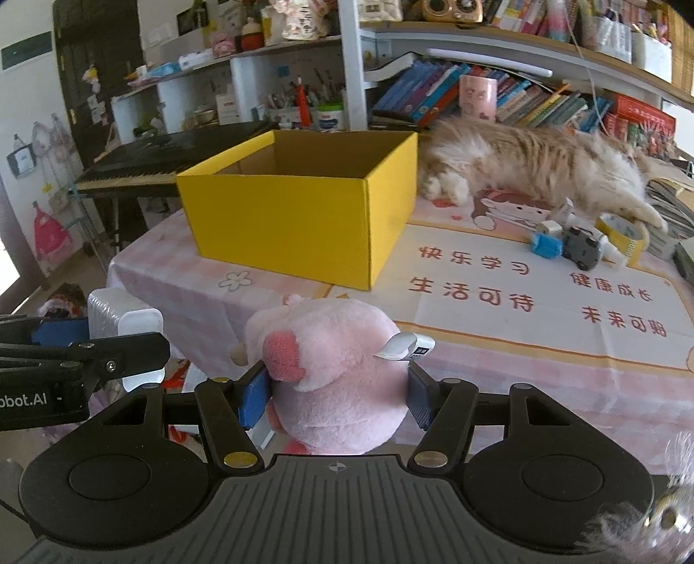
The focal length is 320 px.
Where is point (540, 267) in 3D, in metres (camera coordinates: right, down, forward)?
(0.246, -0.026, 0.333)

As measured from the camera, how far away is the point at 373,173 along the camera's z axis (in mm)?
265

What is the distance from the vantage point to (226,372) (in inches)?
17.53

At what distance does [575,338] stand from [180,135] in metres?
1.196

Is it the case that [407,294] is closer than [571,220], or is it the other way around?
[407,294]

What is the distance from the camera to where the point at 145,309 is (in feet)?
0.447

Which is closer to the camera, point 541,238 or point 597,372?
point 597,372

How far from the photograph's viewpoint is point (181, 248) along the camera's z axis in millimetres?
430

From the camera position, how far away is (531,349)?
9.62 inches

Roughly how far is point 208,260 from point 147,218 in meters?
1.334

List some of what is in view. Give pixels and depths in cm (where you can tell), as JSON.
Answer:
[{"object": "grey toy car", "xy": [584, 247], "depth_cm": 31.3}, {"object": "charger", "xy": [126, 321], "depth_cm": 12.8}, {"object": "tape roll", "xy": [620, 230]}, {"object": "pink plush pig", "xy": [330, 369], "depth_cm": 10.8}, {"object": "long-haired cat", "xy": [534, 165], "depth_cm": 45.4}, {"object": "blue block", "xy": [547, 245], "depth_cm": 33.8}]

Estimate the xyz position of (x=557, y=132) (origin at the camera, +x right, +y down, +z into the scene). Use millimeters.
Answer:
(431, -302, 465)

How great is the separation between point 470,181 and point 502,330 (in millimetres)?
319

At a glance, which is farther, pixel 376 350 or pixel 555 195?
pixel 555 195

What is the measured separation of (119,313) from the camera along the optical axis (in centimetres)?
12.7

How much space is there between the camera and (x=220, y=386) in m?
0.089

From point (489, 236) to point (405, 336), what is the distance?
33.7cm

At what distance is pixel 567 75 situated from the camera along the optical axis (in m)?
0.524
